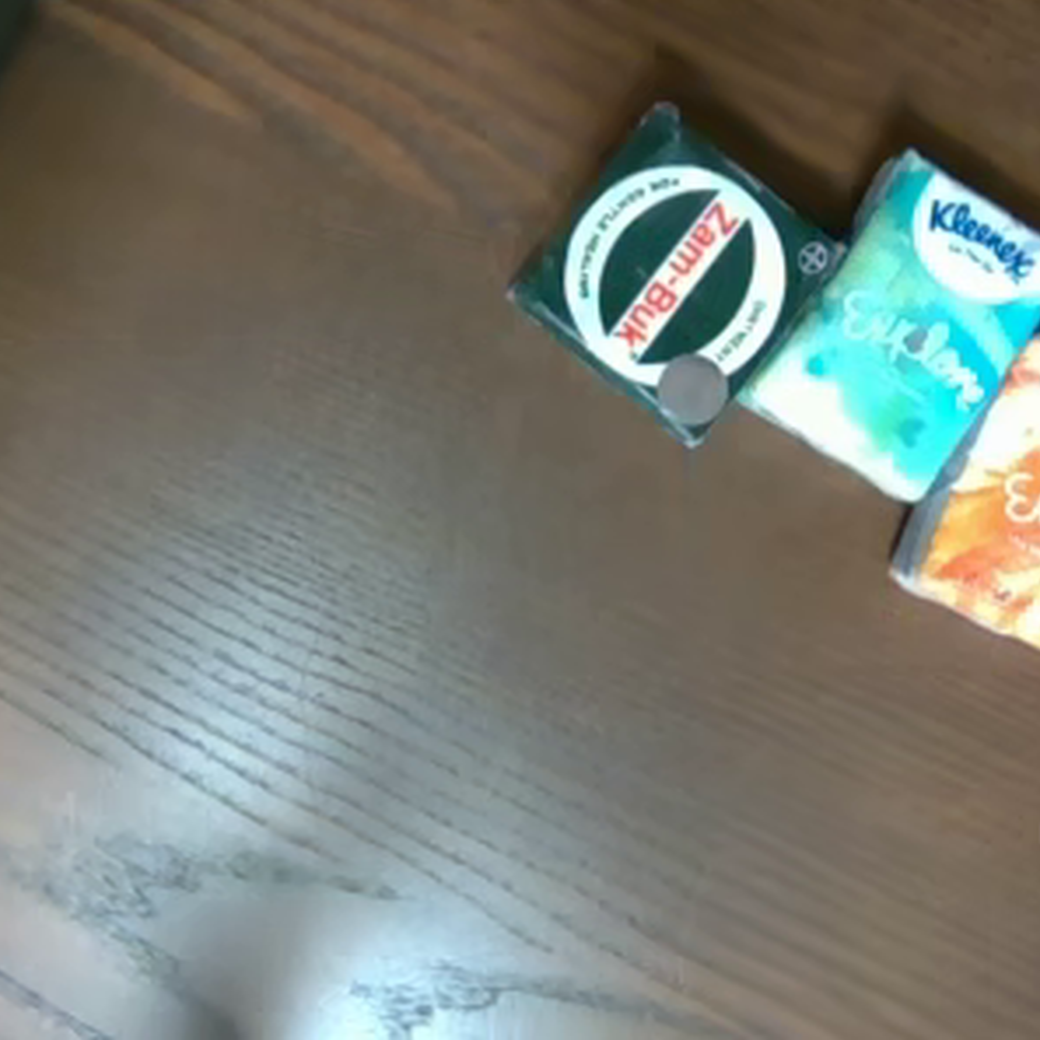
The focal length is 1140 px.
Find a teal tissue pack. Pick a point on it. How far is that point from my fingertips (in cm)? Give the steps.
Where the fingertips would meet: at (483, 814), depth ≈ 9.5 cm
Teal tissue pack: at (880, 379), depth ≈ 28.0 cm
Ahead = object depth − fingertip depth = 28.0 − 9.5 = 18.5 cm
Right of the fingertips ≈ 9.6 cm
Down from the fingertips ≈ -4.2 cm
Total distance = √(ahead² + right² + down²) = √(18.5² + 9.6² + (-4.2)²) = 21.3 cm
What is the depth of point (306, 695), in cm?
31.8
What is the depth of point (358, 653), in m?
0.317
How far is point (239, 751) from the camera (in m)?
0.320
